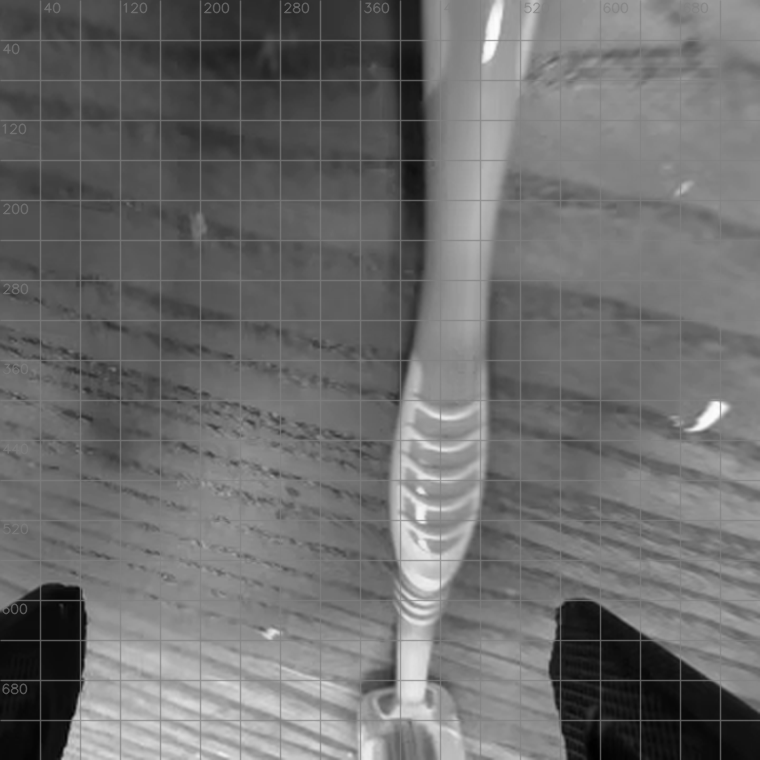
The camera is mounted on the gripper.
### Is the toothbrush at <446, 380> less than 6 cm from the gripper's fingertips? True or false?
True.

